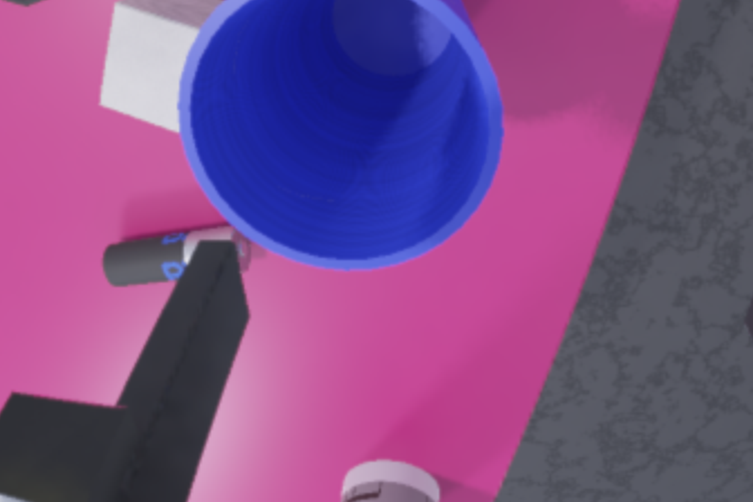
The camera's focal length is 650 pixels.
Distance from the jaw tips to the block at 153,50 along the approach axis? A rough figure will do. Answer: Approx. 11 cm.
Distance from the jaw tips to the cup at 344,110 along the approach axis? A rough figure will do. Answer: Approx. 11 cm.
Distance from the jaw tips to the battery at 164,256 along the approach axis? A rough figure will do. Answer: Approx. 13 cm.
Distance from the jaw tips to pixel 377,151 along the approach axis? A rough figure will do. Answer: Approx. 9 cm.
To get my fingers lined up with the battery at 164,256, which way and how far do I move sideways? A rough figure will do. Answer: Left 14 cm.
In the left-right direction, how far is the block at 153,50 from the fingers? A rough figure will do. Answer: Left 11 cm.
